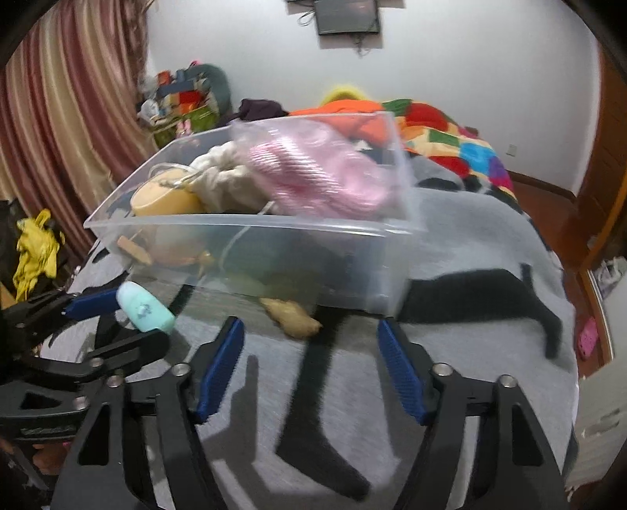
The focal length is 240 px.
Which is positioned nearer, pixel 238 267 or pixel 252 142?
pixel 252 142

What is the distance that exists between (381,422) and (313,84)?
181.2 cm

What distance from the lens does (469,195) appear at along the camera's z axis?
0.182m

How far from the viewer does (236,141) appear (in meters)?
0.111

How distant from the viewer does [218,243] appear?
11.9 cm

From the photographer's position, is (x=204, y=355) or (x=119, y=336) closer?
(x=204, y=355)

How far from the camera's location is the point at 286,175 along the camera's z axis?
9.9 centimetres

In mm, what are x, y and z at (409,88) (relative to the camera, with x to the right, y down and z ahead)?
(669, -1138, 1207)

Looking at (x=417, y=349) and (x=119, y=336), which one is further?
(x=119, y=336)

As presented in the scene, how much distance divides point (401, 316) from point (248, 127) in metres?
0.136

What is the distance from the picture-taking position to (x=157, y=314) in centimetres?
12.3

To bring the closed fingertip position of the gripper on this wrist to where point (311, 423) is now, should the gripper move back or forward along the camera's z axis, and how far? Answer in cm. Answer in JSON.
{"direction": "back", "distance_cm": 2.5}

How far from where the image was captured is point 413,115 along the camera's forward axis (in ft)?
2.147

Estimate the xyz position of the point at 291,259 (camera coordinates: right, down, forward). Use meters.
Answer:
(-0.008, -0.001, 0.116)

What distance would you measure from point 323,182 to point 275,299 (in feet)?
0.270

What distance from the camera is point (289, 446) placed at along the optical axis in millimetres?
97

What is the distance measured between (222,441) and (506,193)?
595 mm

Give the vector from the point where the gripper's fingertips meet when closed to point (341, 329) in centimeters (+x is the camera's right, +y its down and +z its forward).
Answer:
(1.8, 0.4, 1.0)

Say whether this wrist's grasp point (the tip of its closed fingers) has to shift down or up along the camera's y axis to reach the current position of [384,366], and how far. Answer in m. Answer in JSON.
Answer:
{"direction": "down", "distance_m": 0.022}

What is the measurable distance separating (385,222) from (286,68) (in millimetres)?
1800

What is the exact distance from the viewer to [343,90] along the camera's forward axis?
1336 mm

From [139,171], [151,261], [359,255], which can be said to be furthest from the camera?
[139,171]

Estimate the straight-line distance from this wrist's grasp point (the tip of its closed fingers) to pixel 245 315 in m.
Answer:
0.049

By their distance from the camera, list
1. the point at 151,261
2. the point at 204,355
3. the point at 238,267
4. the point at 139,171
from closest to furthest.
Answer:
1. the point at 204,355
2. the point at 238,267
3. the point at 151,261
4. the point at 139,171

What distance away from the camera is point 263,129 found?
0.337ft

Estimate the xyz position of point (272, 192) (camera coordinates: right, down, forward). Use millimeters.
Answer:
(-16, -31, 107)

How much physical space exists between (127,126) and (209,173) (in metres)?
1.909
